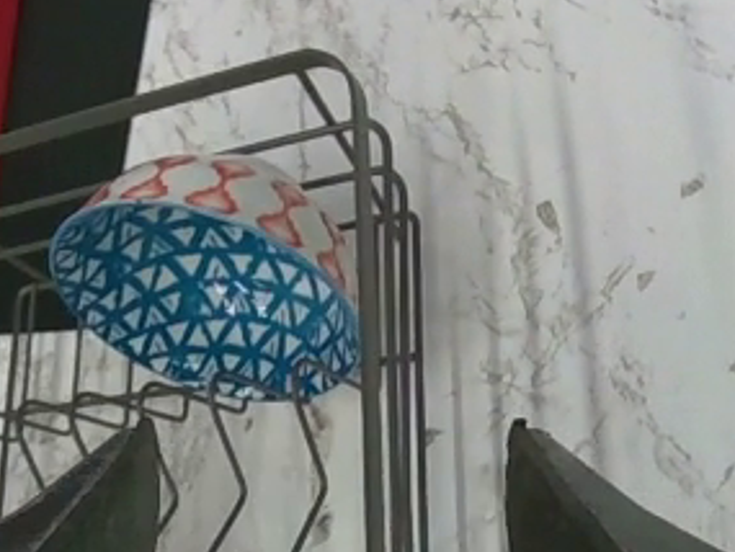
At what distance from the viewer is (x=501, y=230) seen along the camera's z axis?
41.4 centimetres

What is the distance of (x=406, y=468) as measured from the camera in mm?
398

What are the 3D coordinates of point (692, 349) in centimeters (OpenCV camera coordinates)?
(11.7, 2.7, 36.6)

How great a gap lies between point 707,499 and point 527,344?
0.289 ft

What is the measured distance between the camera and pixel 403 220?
41.0cm

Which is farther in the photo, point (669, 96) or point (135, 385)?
point (135, 385)

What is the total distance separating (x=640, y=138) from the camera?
402mm

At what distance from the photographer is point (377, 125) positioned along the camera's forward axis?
45.2 cm

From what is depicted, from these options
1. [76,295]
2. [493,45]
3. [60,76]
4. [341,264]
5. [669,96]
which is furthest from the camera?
[60,76]

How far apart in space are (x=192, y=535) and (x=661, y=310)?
0.22 metres

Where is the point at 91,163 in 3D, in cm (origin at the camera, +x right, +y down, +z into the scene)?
(-14.5, -5.9, 53.0)

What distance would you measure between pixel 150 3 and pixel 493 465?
32.3 centimetres

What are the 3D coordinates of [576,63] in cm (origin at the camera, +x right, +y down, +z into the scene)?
(8.7, -8.8, 42.6)

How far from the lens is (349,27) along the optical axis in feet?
1.59

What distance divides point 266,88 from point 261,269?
155 millimetres

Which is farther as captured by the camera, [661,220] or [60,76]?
[60,76]

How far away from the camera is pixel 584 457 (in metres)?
0.37

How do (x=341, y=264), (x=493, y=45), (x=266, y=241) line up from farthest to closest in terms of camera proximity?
(x=493, y=45) > (x=341, y=264) > (x=266, y=241)

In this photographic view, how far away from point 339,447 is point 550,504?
0.30 metres

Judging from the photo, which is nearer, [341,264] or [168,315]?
[341,264]

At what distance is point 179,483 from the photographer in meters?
0.44

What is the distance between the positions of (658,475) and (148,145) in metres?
0.30

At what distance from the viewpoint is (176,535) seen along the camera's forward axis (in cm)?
43.4
